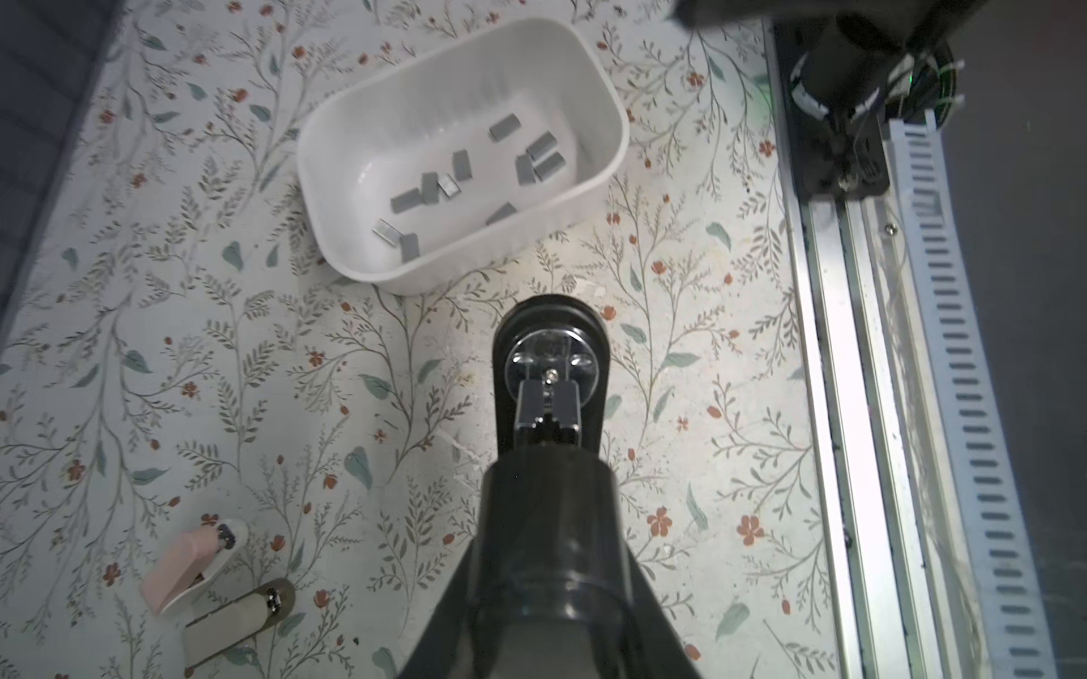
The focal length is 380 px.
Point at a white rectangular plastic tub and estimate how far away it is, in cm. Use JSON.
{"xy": [386, 133], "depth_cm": 34.8}
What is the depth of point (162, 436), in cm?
32.0
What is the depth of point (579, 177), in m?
0.34
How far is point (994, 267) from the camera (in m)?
0.30
